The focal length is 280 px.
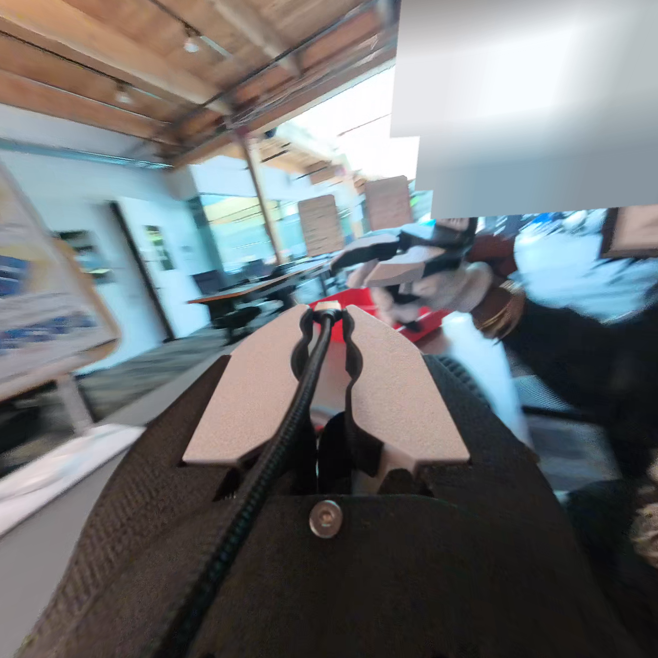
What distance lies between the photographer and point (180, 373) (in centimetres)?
309.5

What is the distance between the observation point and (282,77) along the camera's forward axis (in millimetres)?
3921

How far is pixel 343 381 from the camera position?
502mm

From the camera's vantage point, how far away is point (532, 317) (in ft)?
1.036

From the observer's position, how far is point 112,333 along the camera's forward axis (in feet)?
1.637

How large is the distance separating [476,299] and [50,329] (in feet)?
2.017

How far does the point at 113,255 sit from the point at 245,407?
5.515 metres

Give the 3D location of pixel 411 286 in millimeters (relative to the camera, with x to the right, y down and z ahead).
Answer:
(77, -40, 259)

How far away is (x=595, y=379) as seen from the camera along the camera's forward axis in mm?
301

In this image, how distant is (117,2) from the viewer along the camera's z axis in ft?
8.311

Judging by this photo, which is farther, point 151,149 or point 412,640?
point 151,149

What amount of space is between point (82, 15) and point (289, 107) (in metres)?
2.285

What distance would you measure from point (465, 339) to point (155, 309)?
5.403 metres

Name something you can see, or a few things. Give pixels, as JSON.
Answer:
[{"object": "black braided usb cable", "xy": [306, 391]}, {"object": "red bin", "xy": [356, 297]}]

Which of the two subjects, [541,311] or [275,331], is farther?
[541,311]

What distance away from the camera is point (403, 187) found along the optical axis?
1.442m

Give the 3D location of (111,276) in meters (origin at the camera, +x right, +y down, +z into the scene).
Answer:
(-3.355, -0.805, 4.253)

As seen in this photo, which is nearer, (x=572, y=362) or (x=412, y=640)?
(x=412, y=640)
